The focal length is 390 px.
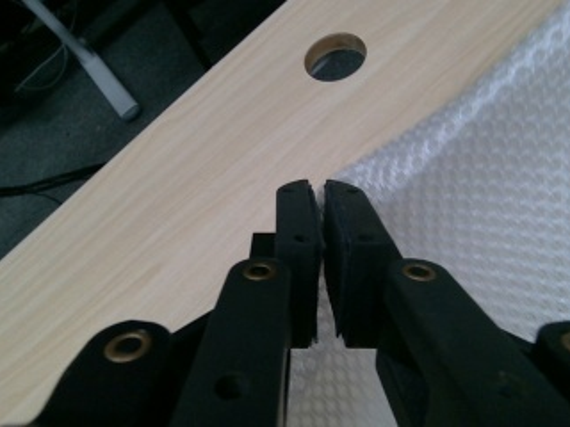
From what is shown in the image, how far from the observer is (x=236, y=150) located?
0.973 ft

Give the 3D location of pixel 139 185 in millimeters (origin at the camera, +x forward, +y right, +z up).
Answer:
(309, -116, 22)

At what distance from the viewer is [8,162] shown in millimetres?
1510

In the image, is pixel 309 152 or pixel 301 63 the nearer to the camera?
pixel 309 152

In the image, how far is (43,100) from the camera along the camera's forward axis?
1604mm

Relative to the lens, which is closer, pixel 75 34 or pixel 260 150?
pixel 260 150

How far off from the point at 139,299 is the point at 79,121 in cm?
146.4

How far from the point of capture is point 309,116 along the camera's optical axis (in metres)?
0.290

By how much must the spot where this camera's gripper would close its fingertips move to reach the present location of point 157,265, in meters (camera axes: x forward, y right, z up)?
(0.163, -0.102, -0.031)

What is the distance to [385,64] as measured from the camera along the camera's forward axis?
0.952 ft

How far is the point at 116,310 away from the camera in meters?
0.270

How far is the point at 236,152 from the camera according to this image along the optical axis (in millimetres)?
296

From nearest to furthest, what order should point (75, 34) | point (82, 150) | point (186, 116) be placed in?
point (186, 116) → point (82, 150) → point (75, 34)

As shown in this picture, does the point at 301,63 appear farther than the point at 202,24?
No

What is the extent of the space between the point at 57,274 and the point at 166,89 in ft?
4.085

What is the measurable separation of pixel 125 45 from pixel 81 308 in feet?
5.222

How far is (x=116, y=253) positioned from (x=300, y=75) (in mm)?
199

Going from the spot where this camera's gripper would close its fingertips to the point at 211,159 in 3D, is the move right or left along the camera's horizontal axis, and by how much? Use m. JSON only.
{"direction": "left", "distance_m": 0.069}

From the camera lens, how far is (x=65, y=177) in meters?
1.399

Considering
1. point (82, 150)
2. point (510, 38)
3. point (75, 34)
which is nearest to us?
point (510, 38)

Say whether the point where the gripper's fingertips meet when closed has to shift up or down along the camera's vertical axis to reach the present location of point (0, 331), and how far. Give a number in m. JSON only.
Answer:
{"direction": "down", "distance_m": 0.083}

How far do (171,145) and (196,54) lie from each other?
3.808 ft

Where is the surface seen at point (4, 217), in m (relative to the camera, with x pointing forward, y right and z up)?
(1.428, -1.040, -0.016)

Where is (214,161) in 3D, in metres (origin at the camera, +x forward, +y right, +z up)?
(0.299, -0.054, 0.041)

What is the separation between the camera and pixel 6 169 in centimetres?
149.6

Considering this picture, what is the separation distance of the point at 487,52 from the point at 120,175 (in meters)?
0.296

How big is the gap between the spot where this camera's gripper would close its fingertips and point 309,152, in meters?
0.173
